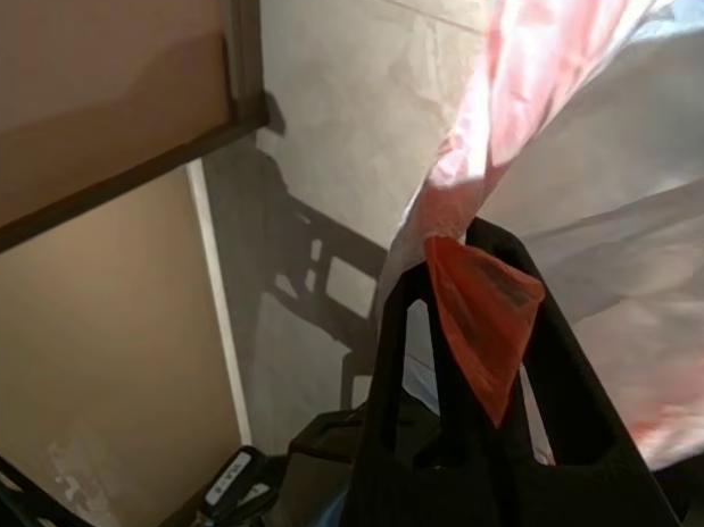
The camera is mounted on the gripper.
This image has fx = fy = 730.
The spot at x=174, y=476 — depth?
122.9 cm.

In the actual world, the spot at x=254, y=267 is how far from the spot at x=338, y=91?
34.1 cm.

How far off is the spot at x=71, y=423 from whoever took this picture?
101.3 cm.

depth check: the spot at x=254, y=267 beyond the spot at x=69, y=75?
Yes.

What is the distance between the spot at x=71, y=423 and the spot at x=234, y=418, measured point to point?
32.5 cm.

Estimate depth: the spot at x=234, y=418.
128.0 cm.

Estimate how far from the lens the spot at x=339, y=299 is.
91.9 cm.

